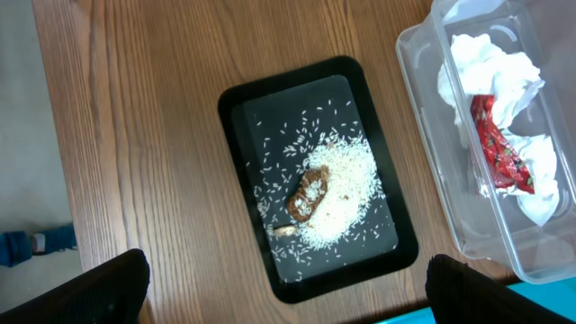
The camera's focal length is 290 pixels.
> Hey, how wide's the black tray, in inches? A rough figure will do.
8in
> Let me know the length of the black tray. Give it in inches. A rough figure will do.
11in
